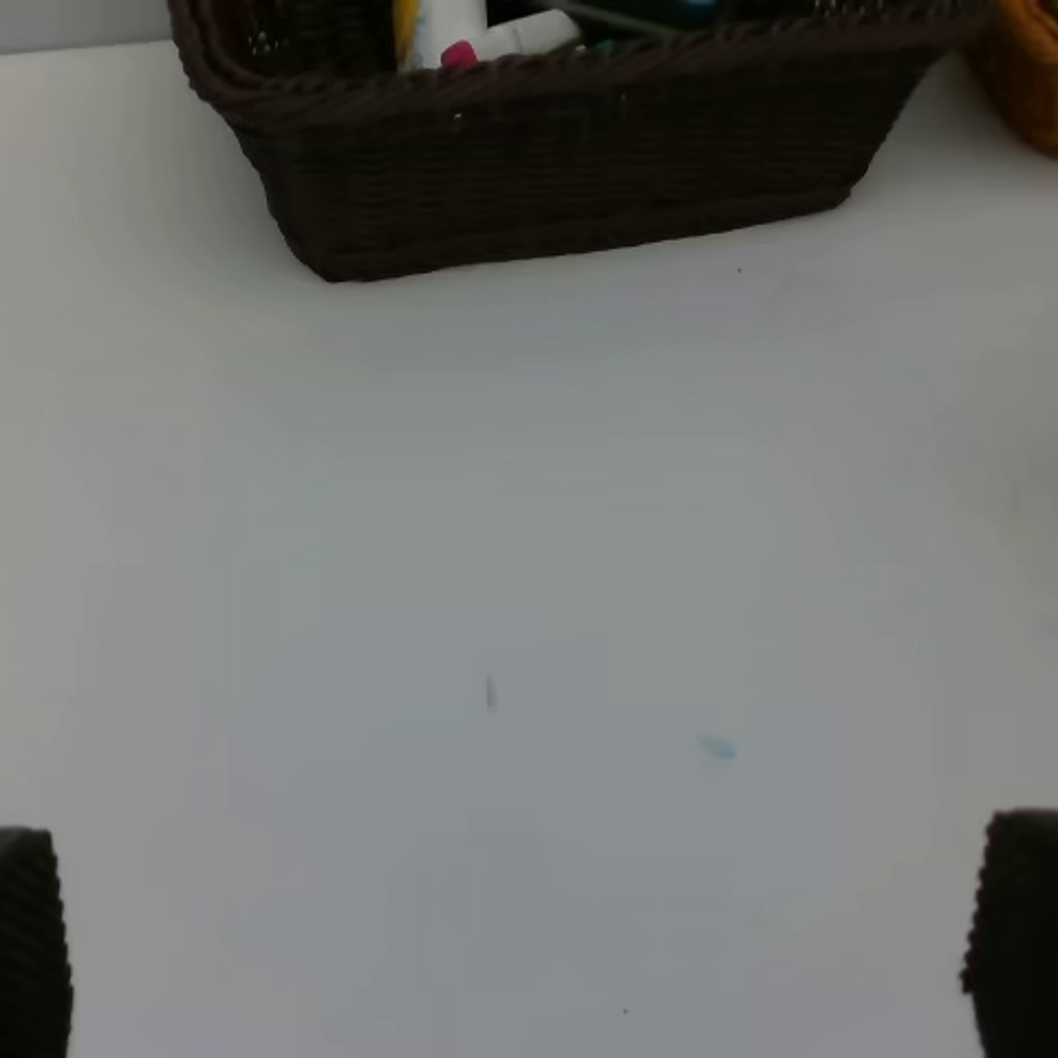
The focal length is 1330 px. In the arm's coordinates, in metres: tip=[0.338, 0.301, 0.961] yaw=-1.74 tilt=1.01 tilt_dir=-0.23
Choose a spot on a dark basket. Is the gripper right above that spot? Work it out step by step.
Dark basket: pixel (580, 133)
Spot straight below the gripper: below the image
Error right in the image: about 0.058 m
Error up in the image: about 0.357 m
Image right, in the arm's axes = (cos(yaw), sin(yaw)) = (cos(-1.74), sin(-1.74)) = (-0.168, -0.986)
Image up, in the arm's axes = (-sin(yaw), cos(yaw)) = (0.986, -0.168)
Move = error right * image right + error up * image up = 0.058 * (-0.168, -0.986) + 0.357 * (0.986, -0.168) = (0.342, -0.117) m
Target = tip + move = (0.338, 0.301) + (0.342, -0.117) = (0.680, 0.184) m
Distance to move = sqrt(0.342^2 + (-0.117)^2) = 0.361 m
Lined up (within 0.02 m)? 0.361 >= 0.02, so no
